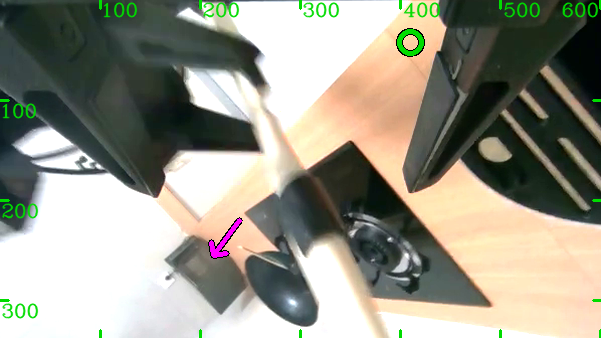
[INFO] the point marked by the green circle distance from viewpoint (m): 0.42
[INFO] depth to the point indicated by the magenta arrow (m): 1.66
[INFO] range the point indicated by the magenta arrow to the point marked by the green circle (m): 1.50
